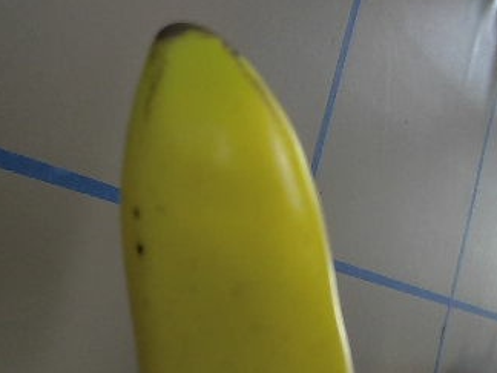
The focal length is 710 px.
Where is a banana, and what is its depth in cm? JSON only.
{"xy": [244, 364], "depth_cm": 11.2}
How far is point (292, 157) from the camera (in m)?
0.124
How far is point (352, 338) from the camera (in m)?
0.702
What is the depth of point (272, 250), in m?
0.115
